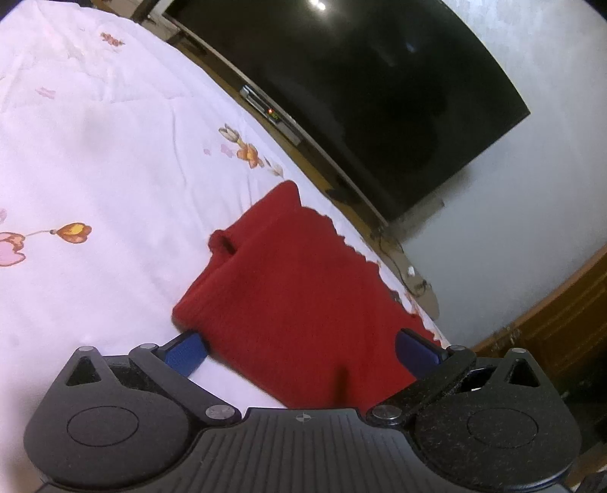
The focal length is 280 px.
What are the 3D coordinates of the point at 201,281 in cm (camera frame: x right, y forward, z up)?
(-5.7, 15.1, -1.0)

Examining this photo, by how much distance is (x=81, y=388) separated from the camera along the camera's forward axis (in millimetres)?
55

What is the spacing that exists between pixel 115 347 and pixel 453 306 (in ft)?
4.989

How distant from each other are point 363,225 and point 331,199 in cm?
15.9

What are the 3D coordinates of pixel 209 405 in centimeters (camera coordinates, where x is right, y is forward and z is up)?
(-2.5, 6.5, -3.8)

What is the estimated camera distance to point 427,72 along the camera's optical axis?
0.666m

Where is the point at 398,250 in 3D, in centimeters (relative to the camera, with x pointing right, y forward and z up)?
(39.0, 111.9, 5.0)

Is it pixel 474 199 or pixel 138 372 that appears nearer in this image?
pixel 138 372

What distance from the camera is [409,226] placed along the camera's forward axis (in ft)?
3.475

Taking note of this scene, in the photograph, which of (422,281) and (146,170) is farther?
(422,281)

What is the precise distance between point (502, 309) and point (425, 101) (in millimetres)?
1198

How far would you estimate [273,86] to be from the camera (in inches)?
30.48

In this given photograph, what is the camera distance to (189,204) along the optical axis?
188mm

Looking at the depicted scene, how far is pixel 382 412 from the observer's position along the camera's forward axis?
0.062 meters

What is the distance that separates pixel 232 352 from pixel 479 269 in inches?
55.60

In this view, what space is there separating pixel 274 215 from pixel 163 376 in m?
0.171

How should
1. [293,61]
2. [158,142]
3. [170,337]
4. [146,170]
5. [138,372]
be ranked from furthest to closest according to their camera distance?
[293,61] > [158,142] > [146,170] > [170,337] > [138,372]

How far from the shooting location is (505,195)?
3.389ft

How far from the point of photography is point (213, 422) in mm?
59

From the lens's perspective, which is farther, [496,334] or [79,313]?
[496,334]

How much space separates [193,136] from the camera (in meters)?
0.243

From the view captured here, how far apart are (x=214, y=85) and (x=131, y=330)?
0.420m

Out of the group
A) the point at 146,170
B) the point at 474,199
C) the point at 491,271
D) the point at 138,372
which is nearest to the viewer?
the point at 138,372
